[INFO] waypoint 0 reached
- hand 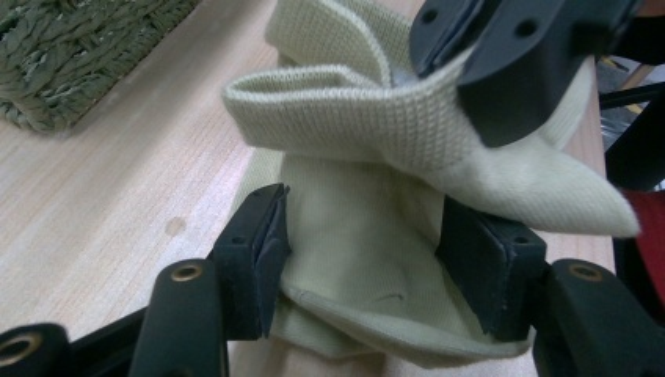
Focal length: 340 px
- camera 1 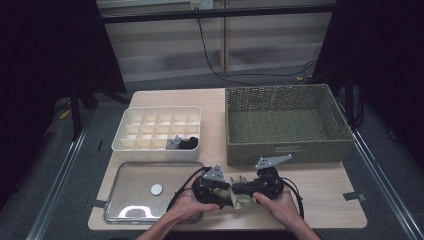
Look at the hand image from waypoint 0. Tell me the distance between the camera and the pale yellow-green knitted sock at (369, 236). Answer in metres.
0.091
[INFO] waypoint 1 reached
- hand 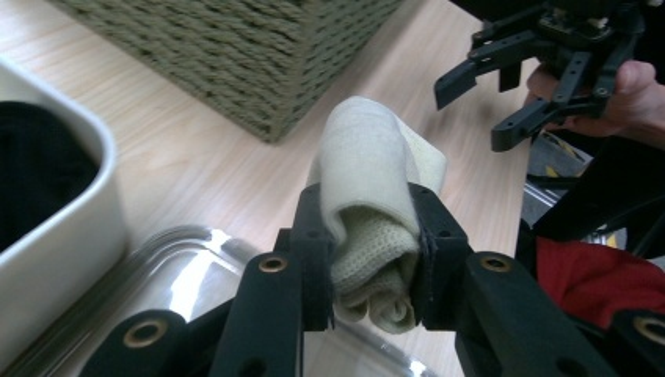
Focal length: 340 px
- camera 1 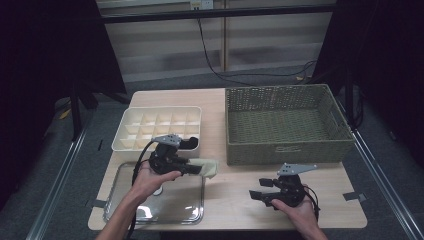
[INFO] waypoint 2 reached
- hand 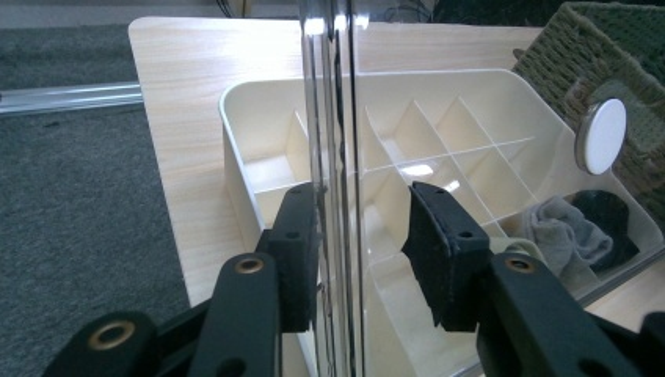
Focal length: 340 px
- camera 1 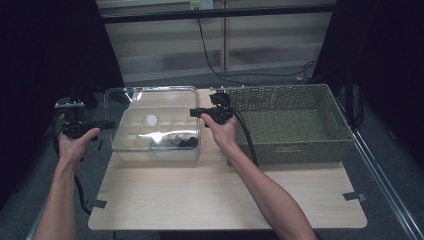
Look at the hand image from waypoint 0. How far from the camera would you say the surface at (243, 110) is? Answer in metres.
0.068
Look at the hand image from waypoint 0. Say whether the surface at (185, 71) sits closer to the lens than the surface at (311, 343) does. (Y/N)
N
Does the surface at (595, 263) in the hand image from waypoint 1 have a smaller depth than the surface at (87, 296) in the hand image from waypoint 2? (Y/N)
Y
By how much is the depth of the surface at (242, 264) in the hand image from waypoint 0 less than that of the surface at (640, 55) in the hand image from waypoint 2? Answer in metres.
0.422
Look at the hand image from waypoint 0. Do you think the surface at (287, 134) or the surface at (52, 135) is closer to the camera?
surface at (287, 134)
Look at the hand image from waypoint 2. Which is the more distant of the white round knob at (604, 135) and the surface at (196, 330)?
white round knob at (604, 135)
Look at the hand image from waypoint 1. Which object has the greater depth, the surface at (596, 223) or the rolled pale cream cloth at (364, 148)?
surface at (596, 223)
